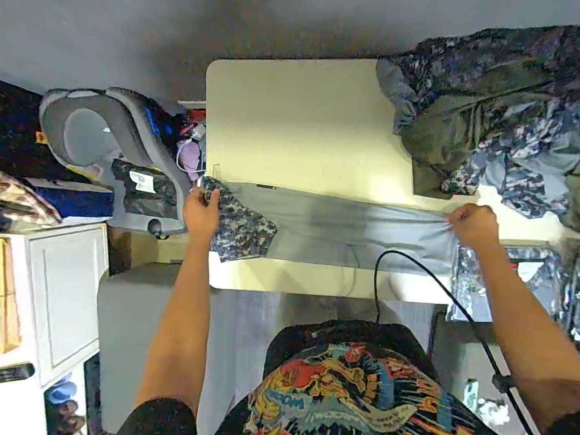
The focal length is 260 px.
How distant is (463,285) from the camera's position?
626 millimetres

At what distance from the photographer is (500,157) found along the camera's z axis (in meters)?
0.57

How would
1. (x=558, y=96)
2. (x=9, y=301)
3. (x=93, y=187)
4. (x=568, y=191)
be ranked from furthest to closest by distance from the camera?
(x=93, y=187), (x=9, y=301), (x=568, y=191), (x=558, y=96)

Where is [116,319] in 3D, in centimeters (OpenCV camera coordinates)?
(-80.7, 47.5, 119.3)

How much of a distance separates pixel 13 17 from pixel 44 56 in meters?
0.12

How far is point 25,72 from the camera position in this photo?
90.4cm

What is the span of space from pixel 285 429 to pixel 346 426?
66 mm

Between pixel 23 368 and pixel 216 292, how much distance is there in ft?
2.19

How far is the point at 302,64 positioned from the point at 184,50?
2.246ft

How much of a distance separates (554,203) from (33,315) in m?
1.58

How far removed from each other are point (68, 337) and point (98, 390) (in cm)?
32.1

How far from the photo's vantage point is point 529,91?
1.663 feet

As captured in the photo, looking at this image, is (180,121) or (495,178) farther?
(180,121)

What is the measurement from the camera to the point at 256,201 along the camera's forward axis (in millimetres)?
652

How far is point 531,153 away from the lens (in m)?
0.52

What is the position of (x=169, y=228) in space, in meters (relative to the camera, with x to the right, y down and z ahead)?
(-0.602, 0.056, 1.283)

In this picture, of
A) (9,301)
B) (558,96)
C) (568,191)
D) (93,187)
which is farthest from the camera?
(93,187)

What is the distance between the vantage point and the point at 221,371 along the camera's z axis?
114.0 centimetres

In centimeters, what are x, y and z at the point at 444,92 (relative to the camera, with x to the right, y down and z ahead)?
(31.8, -25.8, 52.9)

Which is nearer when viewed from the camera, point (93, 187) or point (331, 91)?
point (331, 91)

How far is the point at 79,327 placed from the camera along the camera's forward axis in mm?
1074

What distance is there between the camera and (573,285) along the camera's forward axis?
58.2 cm

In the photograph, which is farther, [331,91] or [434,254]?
[331,91]
